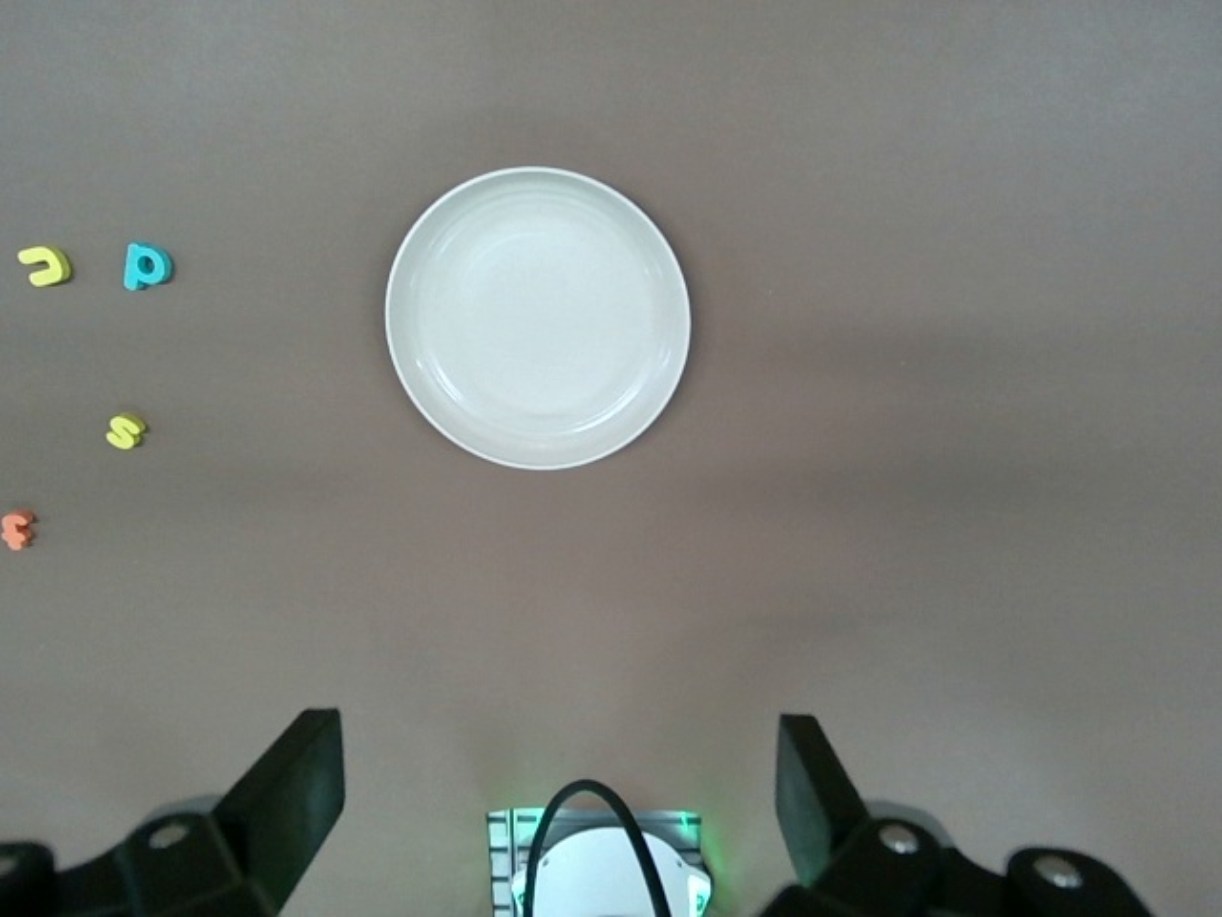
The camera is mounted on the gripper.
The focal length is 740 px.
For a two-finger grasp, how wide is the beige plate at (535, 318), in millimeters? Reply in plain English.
The real width of the beige plate at (535, 318) is roughly 201 mm.

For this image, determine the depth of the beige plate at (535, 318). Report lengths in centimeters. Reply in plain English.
The depth of the beige plate at (535, 318) is 50.0 cm.

